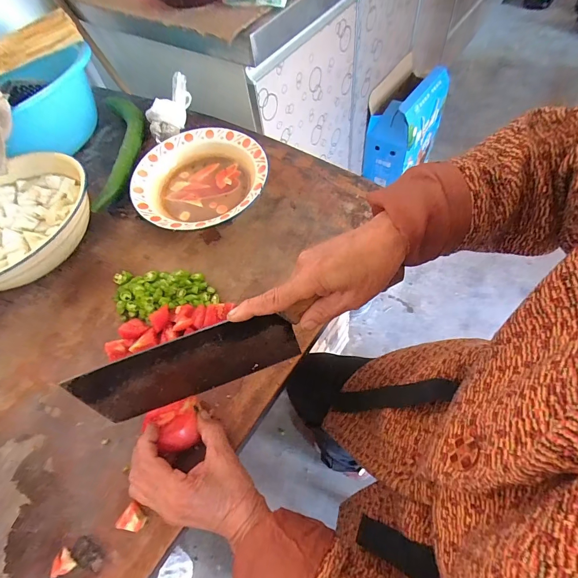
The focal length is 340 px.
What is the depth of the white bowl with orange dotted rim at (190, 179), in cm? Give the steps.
Endpoints: (131, 179), (267, 179)
Real span ≈ 21.7 cm
Apparent span = 267 - 131 = 136 px
Depth = focal length * real span / apparent span = 340 * 21.7 / 136 = 54.2 cm
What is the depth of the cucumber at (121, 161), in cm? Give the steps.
Endpoints: (119, 96), (103, 209)
Real span ≈ 20.5 cm
Apparent span = sqrt((119 - 103)^2 + (209 - 96)^2) = 114 px
Depth = focal length * real span / apparent span = 340 * 20.5 / 114 = 61.1 cm
